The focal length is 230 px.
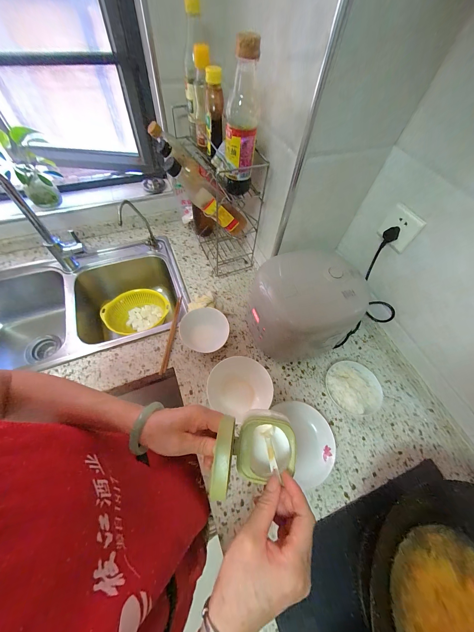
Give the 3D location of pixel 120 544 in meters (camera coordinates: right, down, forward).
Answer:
(-0.125, 0.243, 0.243)

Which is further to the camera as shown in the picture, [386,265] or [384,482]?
[386,265]

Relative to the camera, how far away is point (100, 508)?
0.24m

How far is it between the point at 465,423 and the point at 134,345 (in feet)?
2.74

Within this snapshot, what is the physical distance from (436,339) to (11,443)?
0.78 m

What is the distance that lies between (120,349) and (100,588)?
49.1 cm

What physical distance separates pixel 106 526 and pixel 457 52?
85.7cm

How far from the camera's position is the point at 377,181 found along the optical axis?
1.895ft

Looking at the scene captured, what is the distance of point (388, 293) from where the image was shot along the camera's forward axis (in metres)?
0.61

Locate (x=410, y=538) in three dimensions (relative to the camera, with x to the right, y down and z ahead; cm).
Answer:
(30.1, 38.7, 39.7)

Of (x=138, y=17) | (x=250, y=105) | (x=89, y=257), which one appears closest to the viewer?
(x=250, y=105)

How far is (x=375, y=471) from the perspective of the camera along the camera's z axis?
518mm

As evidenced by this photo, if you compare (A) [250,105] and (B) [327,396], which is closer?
(A) [250,105]

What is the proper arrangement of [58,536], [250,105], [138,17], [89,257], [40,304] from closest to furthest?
[58,536] → [250,105] → [138,17] → [89,257] → [40,304]

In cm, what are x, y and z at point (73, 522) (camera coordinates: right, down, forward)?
(-14.8, 18.7, 20.6)

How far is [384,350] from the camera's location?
66.8cm

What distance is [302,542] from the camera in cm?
21.2

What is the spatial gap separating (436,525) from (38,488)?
0.60m

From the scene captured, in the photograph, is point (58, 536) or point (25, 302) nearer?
point (58, 536)

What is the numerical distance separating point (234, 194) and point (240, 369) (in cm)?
43.3

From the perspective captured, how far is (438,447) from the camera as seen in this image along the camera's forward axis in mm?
553

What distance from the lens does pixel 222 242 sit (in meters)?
0.85

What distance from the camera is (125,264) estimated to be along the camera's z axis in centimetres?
80.7
